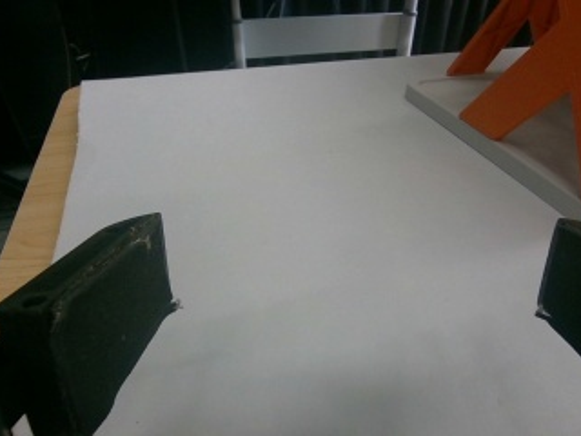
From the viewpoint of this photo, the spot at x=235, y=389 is 13.4 centimetres away.
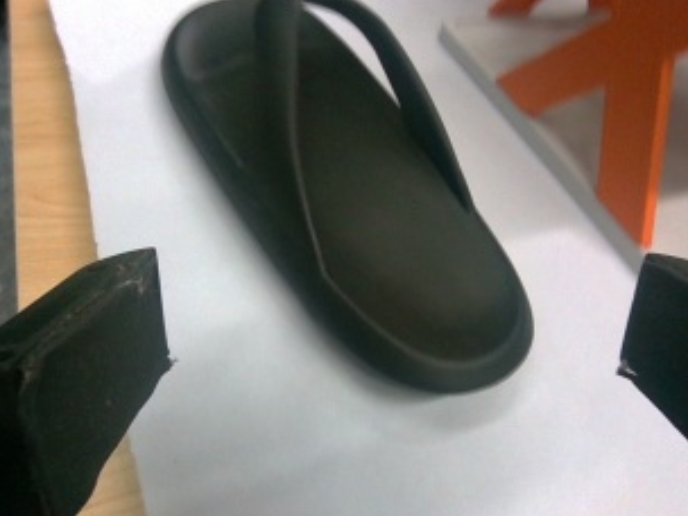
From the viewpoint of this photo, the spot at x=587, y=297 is 24.1 centimetres away.
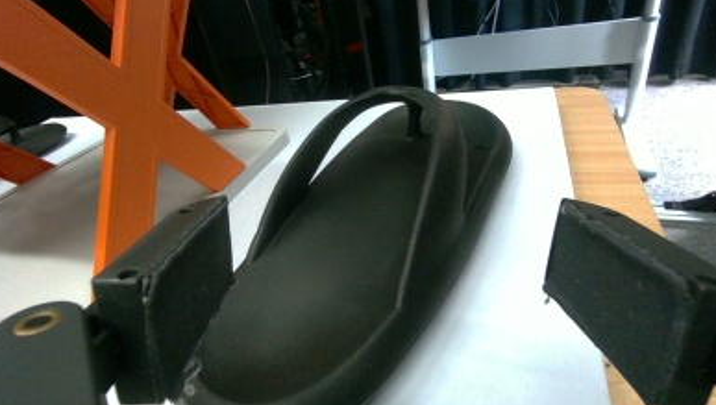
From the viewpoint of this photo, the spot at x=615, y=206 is 25.2 centimetres away.
